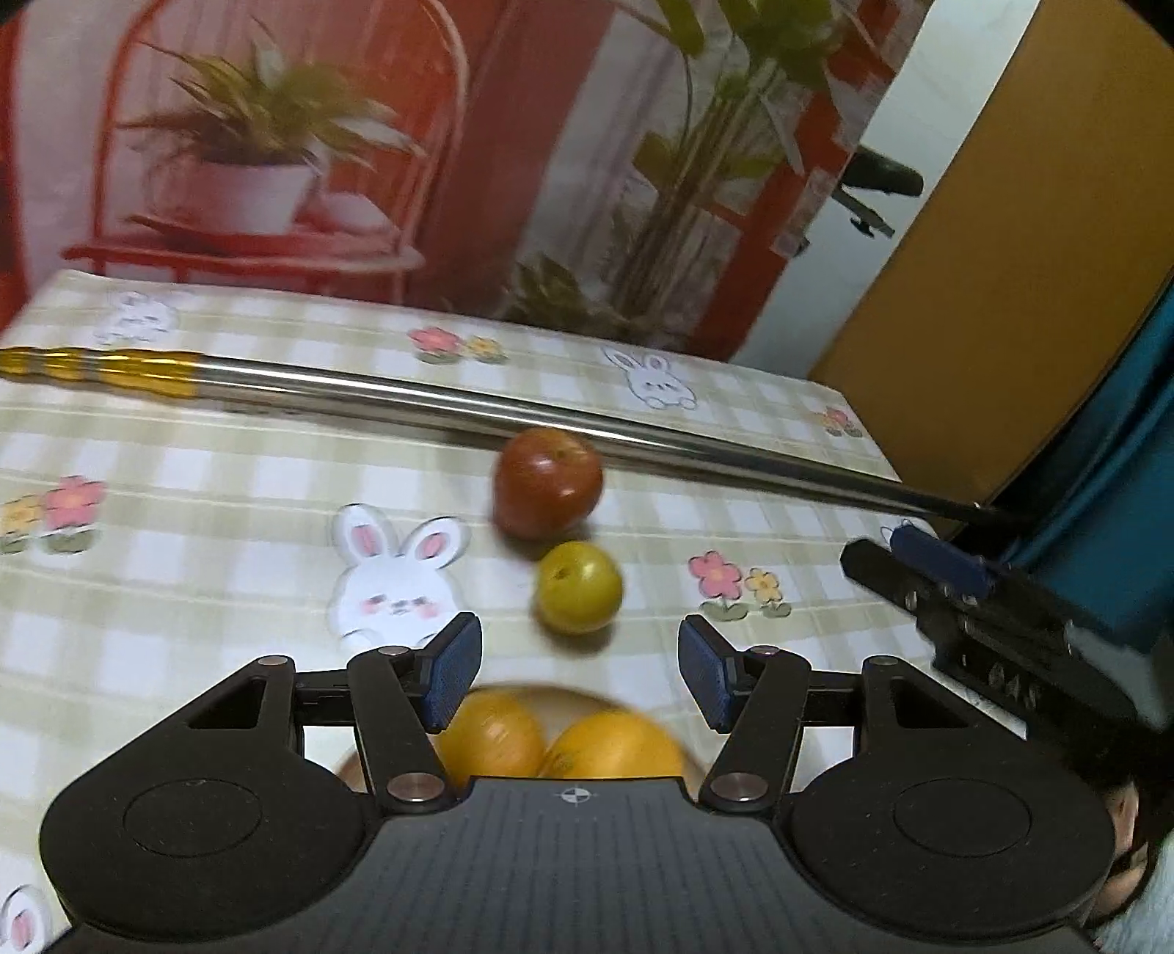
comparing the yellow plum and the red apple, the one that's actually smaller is the yellow plum.
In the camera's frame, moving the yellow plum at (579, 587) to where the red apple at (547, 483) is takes 0.017 m left, 0.052 m up and 0.021 m forward.
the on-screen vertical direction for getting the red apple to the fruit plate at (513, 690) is down
